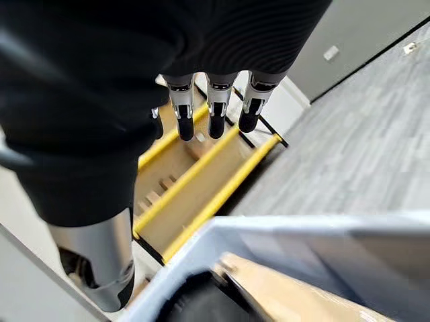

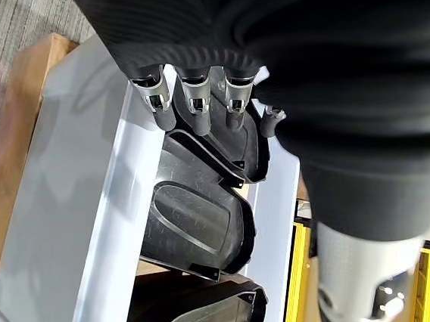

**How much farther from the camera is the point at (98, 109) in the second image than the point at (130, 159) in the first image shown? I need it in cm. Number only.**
14.6

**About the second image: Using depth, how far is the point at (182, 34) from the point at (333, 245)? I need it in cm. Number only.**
7.5

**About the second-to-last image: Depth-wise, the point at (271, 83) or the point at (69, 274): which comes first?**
point at (69, 274)

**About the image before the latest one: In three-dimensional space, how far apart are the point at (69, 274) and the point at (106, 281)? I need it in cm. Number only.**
1.4

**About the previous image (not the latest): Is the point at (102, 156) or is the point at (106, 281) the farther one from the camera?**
point at (106, 281)

